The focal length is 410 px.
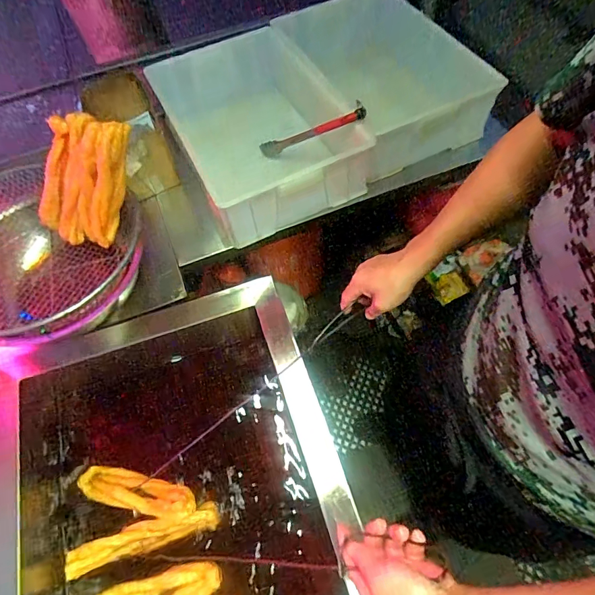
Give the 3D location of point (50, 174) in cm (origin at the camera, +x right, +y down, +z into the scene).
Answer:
(-44.4, -22.2, 74.1)

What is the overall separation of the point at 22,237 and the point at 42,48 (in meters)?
0.41

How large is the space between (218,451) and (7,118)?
0.96m

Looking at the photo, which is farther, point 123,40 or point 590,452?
point 123,40

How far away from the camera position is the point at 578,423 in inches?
12.36

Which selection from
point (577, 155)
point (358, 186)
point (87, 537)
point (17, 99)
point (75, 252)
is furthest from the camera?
point (17, 99)

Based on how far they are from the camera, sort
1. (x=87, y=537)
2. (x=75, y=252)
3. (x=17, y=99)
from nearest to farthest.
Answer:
(x=87, y=537), (x=75, y=252), (x=17, y=99)

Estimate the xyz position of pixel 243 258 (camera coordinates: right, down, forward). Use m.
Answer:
(-0.115, -0.084, 0.879)

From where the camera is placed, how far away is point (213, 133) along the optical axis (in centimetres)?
96.3

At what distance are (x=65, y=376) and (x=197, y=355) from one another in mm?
231

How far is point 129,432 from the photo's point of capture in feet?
2.53

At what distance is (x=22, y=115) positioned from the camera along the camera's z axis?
3.386 ft

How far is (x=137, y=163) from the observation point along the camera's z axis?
836mm

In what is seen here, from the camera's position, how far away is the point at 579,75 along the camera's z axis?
1.064 ft

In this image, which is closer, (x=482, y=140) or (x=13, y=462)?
(x=13, y=462)

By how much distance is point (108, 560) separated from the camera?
2.150 feet

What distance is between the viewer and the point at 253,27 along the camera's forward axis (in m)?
0.92

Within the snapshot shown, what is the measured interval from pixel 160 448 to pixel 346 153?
660 millimetres

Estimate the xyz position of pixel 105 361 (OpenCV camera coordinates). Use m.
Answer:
(-0.344, 0.114, 0.738)

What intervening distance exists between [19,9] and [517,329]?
96.7 cm

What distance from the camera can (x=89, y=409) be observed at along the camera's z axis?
757mm

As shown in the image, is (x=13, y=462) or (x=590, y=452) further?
(x=13, y=462)

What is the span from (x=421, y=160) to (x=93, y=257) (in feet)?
2.32
